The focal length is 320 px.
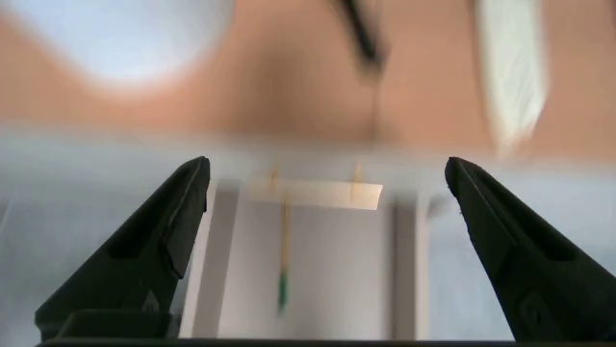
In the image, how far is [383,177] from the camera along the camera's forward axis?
0.332 metres

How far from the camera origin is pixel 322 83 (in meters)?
0.265

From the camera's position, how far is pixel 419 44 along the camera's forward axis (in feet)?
0.913

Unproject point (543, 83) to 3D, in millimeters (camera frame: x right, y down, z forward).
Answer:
(200, -74, 263)

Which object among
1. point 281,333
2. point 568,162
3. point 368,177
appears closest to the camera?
point 568,162

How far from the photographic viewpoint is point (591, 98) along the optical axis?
0.851ft

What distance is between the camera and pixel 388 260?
58.9 centimetres

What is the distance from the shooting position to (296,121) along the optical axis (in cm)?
25.3

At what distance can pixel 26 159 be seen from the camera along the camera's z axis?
355 mm

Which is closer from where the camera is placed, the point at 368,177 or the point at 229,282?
the point at 368,177

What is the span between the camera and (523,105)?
24.9 centimetres

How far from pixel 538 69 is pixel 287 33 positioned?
0.219 m

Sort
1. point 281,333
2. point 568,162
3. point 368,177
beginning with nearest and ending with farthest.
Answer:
point 568,162 < point 368,177 < point 281,333

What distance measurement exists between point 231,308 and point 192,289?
0.170m

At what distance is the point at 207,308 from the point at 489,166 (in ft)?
1.473

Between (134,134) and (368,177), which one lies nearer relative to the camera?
(134,134)

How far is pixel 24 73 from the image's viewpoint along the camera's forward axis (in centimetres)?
27.2

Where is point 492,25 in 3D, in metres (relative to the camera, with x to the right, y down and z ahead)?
(0.159, -0.124, 0.267)

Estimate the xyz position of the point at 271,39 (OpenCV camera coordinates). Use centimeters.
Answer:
(-3.0, -11.8, 28.0)

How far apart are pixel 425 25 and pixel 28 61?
356 mm

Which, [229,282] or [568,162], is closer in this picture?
[568,162]

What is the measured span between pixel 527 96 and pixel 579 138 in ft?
0.169

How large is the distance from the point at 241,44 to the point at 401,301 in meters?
0.465
